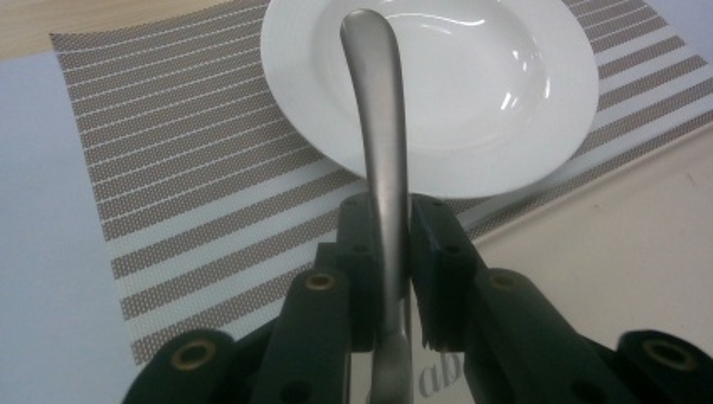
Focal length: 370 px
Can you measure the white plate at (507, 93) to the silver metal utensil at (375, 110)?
Close to 0.183 meters.
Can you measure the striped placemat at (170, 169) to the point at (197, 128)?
Close to 0.031 meters.
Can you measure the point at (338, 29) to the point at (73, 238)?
Close to 0.204 meters.
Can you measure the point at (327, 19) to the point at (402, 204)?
Close to 0.194 meters.
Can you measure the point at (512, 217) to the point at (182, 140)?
Close to 0.205 meters.
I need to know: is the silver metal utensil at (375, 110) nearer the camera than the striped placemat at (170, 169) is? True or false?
true
